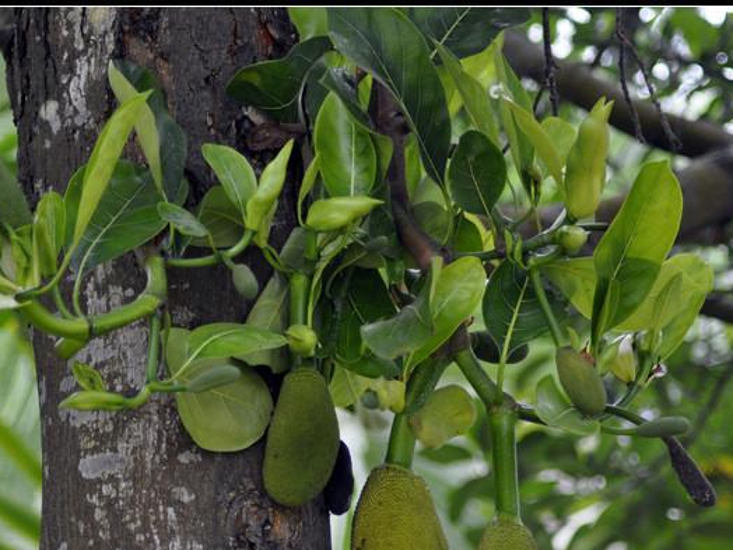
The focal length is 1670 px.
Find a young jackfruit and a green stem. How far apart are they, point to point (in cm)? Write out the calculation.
Young jackfruit: pixel (301, 440), depth ≈ 123.2 cm
Green stem: pixel (504, 458), depth ≈ 122.8 cm
Gap in the image plane ≈ 15.0 cm
Depth gap = 123.2 − 122.8 = 0.4 cm
Straight-line distance = √(gap in the image plane² + depth gap²) = √(15.0² + 0.4²) = 15.0 cm
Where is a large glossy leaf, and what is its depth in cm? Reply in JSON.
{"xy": [399, 73], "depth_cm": 128.4}
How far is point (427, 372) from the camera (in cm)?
126.9
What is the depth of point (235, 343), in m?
1.18
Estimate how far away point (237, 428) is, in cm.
125.2
